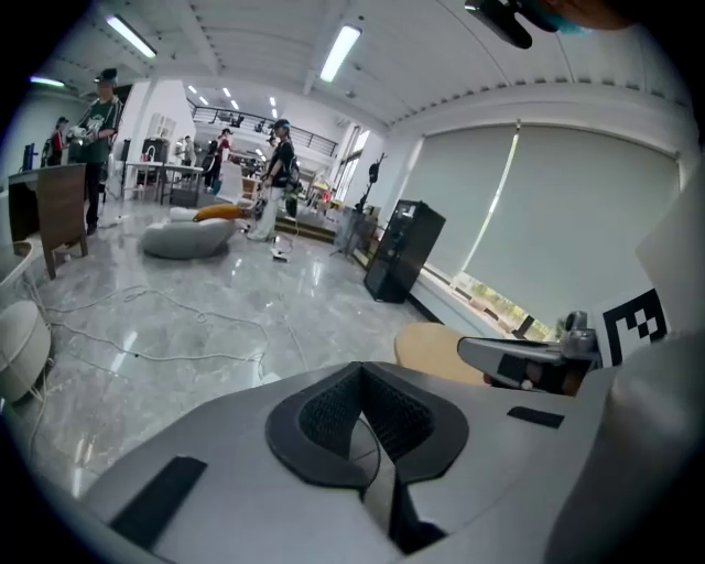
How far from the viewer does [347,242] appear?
8.679 feet

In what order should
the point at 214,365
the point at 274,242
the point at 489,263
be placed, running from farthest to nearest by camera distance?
the point at 274,242 > the point at 489,263 > the point at 214,365

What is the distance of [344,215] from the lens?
299.6cm

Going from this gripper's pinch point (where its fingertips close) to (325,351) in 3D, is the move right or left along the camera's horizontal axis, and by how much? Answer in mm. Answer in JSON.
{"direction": "left", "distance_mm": 190}

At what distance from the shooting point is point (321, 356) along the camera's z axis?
0.85 m

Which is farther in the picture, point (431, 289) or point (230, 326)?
point (431, 289)

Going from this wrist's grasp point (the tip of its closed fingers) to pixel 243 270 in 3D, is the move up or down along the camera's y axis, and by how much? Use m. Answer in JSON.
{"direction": "up", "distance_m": 0.149}

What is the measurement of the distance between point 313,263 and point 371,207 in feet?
5.70

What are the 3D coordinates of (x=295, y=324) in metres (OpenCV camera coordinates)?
(-0.389, 0.270, 0.997)

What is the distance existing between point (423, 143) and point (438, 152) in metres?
0.53

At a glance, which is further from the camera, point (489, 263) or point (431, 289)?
point (431, 289)

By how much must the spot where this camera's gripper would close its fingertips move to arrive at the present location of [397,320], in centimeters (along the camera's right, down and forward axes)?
(35.7, 30.6, 140.3)

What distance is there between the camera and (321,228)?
328.2 cm

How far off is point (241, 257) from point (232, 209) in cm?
47.3

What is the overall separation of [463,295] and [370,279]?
1.04m

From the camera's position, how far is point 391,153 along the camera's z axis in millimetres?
2783

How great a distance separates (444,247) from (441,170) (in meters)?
1.19

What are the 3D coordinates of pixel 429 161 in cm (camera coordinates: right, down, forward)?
(112.5, -190.4, 219.8)

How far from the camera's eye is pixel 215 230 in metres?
1.08

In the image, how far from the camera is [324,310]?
4.085 feet

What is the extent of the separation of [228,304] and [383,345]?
3.481ft

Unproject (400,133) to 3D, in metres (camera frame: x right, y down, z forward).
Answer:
(0.830, -2.888, 2.589)

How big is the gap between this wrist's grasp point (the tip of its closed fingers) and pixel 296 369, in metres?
0.78

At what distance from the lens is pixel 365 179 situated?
140.29 inches

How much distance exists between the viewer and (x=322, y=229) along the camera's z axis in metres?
3.29

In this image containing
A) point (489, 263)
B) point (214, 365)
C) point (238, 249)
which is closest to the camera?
point (214, 365)

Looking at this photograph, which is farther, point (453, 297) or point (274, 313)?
point (453, 297)
